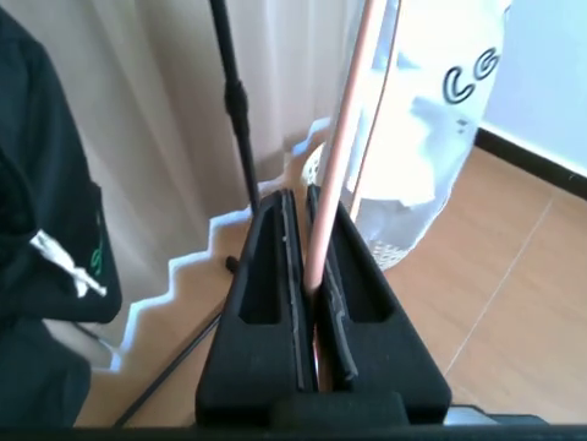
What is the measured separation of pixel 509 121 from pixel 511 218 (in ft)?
1.045

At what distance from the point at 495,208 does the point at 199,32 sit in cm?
108.4

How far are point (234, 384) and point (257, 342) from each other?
0.033ft

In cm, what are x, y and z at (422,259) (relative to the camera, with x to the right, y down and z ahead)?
(40.5, 12.0, 128.3)

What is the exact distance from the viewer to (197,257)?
1.360 m

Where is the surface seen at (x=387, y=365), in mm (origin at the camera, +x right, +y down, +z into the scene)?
(17, 26, 73)

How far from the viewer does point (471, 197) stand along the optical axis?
1.400m

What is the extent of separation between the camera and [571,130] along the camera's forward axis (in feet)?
3.967

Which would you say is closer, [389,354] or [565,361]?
[389,354]

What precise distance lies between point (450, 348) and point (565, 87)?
79.2 cm

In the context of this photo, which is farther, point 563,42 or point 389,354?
point 563,42

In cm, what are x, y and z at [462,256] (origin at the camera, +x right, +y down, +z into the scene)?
(52.6, 11.1, 127.3)

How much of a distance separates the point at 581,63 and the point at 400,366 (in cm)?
132.7

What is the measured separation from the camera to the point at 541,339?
1.112 meters

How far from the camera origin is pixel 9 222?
0.321 metres

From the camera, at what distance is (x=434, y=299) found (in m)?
1.200

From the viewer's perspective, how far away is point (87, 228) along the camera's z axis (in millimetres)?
515

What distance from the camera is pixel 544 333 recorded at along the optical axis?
1.121 meters

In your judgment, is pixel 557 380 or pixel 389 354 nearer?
pixel 389 354

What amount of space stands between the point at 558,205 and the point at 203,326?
121.1 cm

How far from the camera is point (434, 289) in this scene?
1219mm
